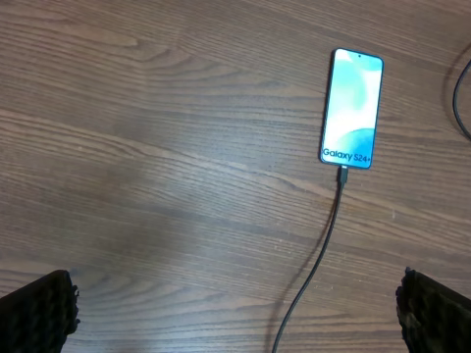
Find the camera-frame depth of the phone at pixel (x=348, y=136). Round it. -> Around 17 in
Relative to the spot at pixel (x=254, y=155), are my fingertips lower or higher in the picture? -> Lower
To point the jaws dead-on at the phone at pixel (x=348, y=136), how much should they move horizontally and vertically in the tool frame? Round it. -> Right 6 in; down 3 in
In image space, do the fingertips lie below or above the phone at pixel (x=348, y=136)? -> Below
